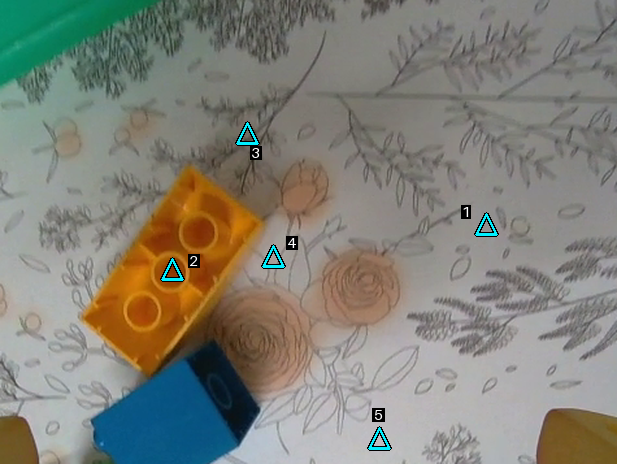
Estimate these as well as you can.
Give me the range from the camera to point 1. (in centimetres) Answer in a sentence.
Point 1 sits about 17.3 centimeters away.
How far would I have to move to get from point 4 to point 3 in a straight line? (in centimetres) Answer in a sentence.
That's roughly 4.5 centimeters.
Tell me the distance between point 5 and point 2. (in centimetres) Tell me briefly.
About 9.2 centimeters, straight-line.
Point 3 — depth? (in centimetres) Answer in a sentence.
It's about 18.3 centimeters away.
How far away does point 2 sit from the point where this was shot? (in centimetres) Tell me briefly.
About 16.6 centimeters.
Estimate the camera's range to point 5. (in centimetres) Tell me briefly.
17.5 centimeters, roughly.
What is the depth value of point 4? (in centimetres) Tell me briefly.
About 18.1 centimeters.
